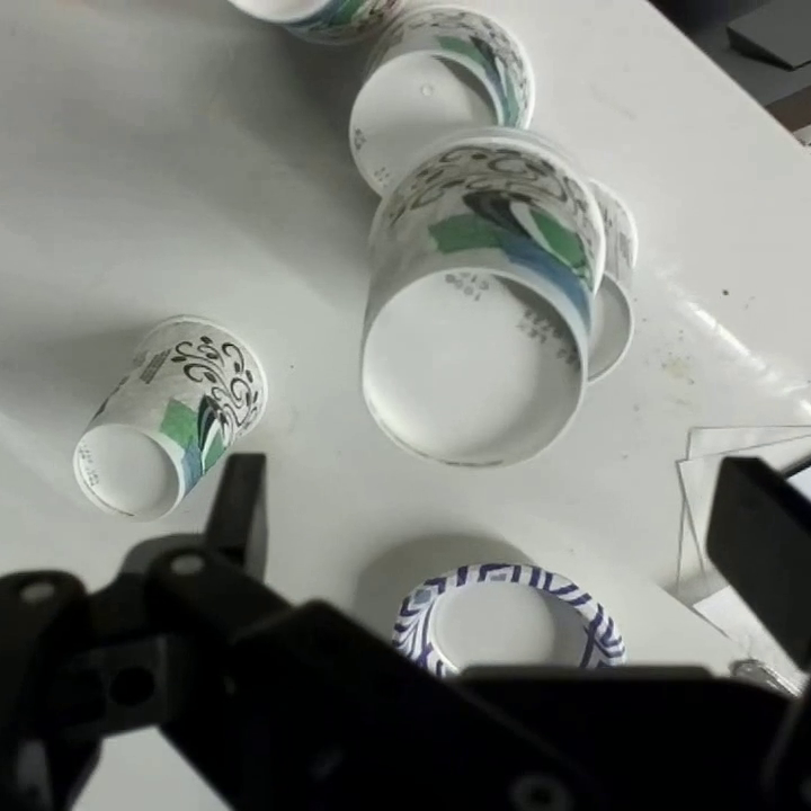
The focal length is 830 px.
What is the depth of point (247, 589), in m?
0.112
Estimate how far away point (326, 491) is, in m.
0.541
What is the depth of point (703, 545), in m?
0.507
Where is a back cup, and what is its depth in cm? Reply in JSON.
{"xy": [172, 418], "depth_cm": 42.5}
